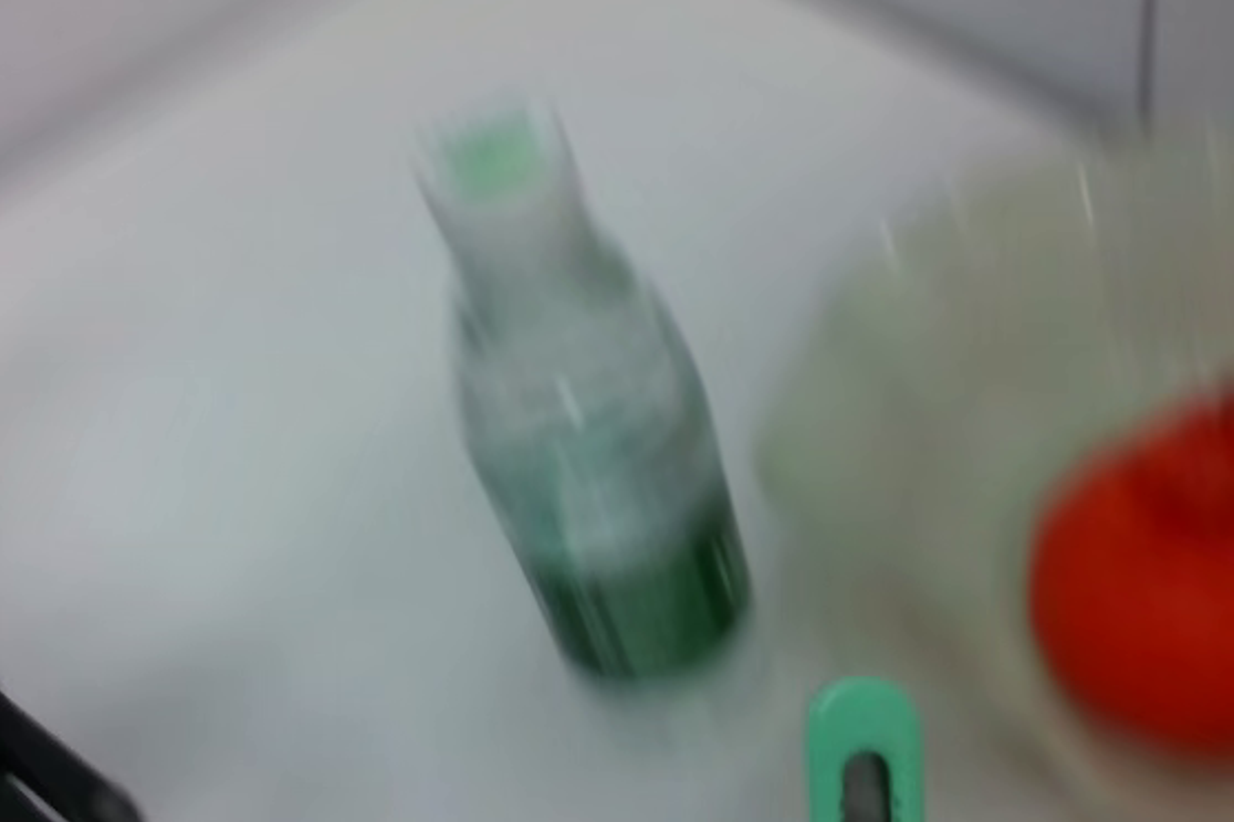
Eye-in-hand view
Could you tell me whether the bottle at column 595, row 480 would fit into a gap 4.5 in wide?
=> Yep
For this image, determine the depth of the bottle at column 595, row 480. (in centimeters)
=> 31.1 cm
